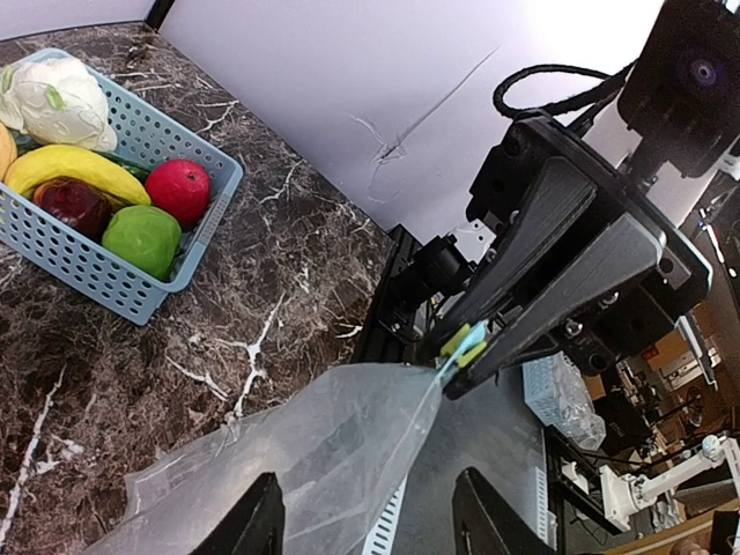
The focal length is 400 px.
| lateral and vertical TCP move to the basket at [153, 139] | left by 244 mm, up by 73 mm |
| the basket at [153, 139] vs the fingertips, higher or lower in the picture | higher |
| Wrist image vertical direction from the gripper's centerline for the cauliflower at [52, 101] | up |
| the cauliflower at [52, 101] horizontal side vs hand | left |
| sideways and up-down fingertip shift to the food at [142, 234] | left by 187 mm, up by 0 mm |
